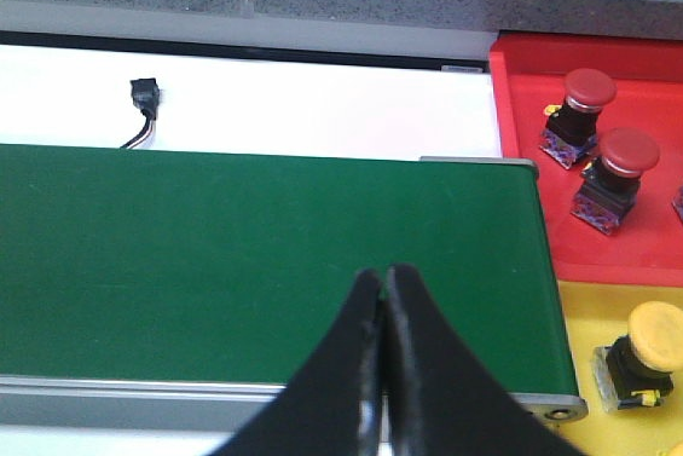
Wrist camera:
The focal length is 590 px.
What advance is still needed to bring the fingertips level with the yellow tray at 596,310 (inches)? 9.1
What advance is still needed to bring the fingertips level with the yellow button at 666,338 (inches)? 6.1
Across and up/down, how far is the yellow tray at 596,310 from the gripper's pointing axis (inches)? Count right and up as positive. +5.3, -6.4
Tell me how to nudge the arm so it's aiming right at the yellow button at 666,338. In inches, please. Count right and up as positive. +5.5, -4.9
